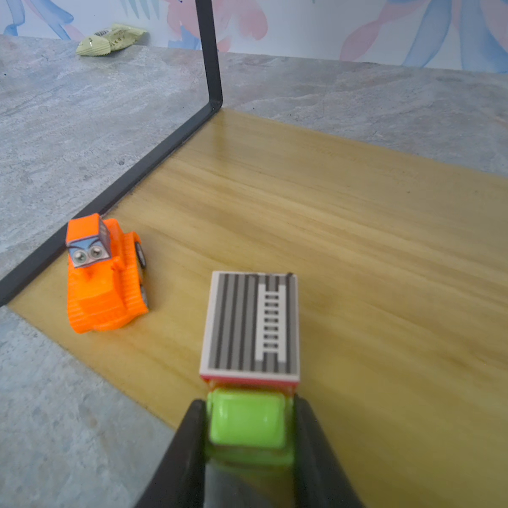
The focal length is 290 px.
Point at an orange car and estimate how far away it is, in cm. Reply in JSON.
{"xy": [107, 300], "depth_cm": 11.1}
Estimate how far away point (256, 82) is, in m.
0.296
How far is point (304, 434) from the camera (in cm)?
7.1
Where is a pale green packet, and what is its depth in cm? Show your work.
Pixel: (110, 39)
Edges: (77, 54), (136, 28)
Span in pixels = √((136 - 77)² + (54 - 28)²) = 64 px
True span ≈ 8.3 cm
Distance from the camera = focal length × true span / span in pixels = 290 × 8.3 / 64 = 37.6 cm
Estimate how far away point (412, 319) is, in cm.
12.1
